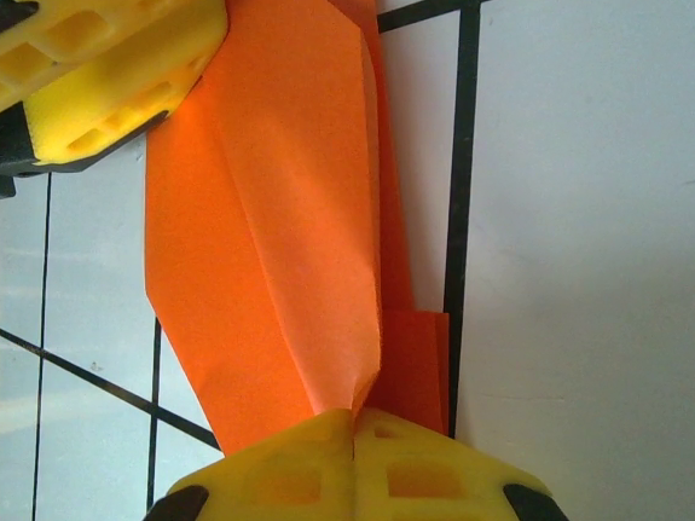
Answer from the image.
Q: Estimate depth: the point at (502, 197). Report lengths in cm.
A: Looks like 8.0 cm.
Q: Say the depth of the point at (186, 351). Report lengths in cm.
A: Estimated at 13.6 cm.
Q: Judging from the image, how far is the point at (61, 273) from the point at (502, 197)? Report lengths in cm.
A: About 19.0 cm apart.
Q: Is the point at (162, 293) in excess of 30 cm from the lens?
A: no
